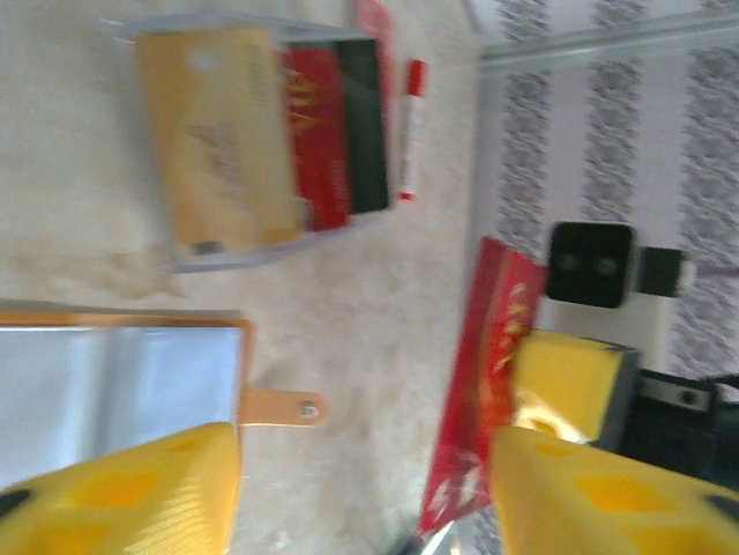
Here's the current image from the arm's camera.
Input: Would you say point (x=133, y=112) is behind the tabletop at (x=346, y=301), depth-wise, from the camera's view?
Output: no
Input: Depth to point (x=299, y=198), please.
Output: Roughly 22.0 cm from the viewpoint.
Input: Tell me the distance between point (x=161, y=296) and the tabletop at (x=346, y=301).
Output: They're about 18.7 cm apart.
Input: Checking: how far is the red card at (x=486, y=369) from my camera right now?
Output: Depth: 13.6 cm.
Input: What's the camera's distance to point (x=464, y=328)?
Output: The camera is 13.2 cm from point (x=464, y=328).
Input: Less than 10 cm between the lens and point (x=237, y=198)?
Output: no
